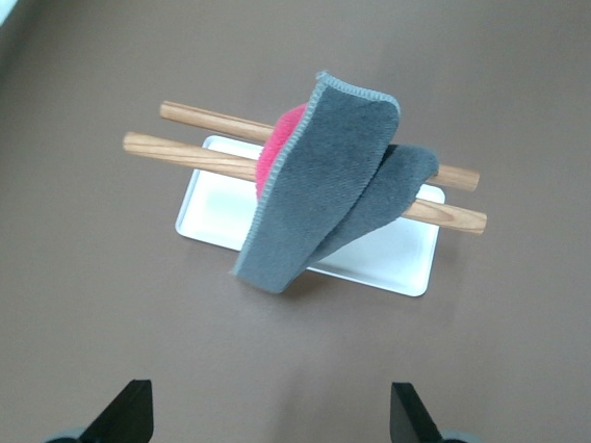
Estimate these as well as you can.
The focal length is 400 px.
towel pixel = <320, 189>
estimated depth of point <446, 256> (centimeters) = 36.7
